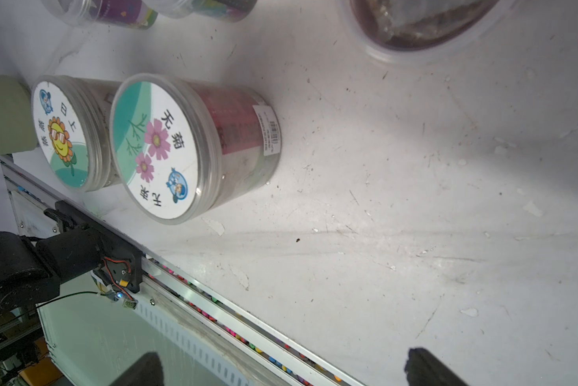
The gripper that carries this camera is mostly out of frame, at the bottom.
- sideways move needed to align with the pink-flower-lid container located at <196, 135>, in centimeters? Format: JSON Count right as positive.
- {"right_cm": -5}
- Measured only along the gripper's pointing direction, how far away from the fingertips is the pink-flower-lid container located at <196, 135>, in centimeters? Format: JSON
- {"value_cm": 8}
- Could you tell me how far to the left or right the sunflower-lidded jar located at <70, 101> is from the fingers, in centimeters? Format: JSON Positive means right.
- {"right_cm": -15}
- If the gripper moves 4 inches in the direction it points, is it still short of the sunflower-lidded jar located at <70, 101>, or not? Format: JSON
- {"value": true}
